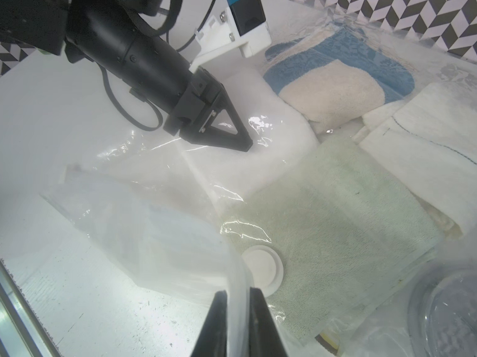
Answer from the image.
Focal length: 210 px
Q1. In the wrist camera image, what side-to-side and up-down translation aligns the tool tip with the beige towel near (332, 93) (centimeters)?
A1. 16.9 cm right, 5.2 cm up

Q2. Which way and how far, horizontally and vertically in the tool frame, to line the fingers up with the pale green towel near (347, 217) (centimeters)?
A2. 14.9 cm right, 6.4 cm down

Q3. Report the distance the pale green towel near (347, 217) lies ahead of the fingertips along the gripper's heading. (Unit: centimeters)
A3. 14.0 cm

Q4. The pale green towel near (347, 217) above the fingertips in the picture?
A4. yes

